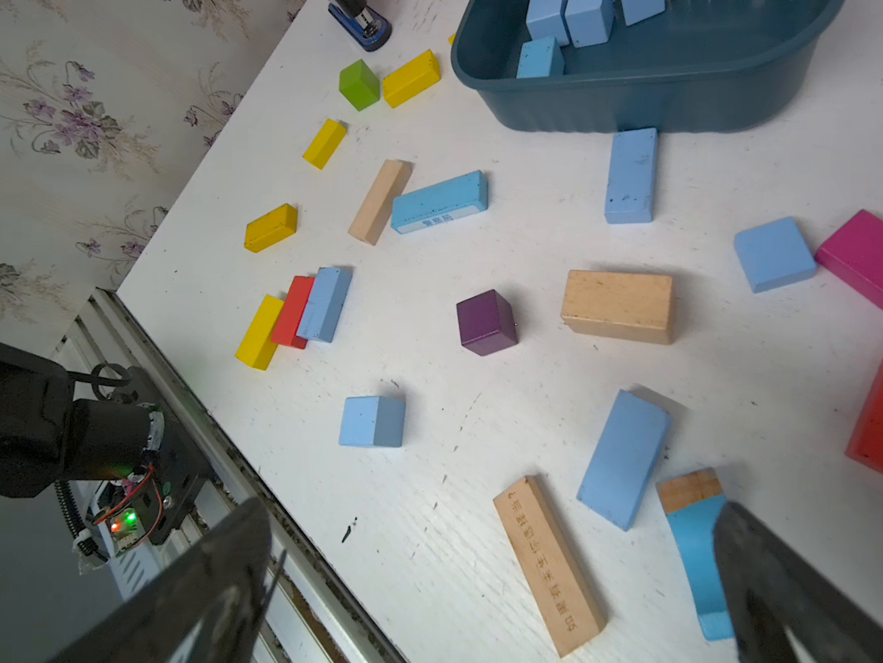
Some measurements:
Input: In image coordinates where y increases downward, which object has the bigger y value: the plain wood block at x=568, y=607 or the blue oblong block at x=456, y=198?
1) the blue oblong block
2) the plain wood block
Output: 2
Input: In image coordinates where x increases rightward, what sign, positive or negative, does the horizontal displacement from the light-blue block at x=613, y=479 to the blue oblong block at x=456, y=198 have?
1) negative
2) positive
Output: 1
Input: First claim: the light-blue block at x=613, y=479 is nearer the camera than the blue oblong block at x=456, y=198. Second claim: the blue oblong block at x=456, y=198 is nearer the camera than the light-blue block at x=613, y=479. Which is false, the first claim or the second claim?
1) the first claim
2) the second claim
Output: 2
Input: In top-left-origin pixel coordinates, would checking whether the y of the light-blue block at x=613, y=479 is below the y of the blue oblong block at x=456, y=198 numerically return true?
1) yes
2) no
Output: 2
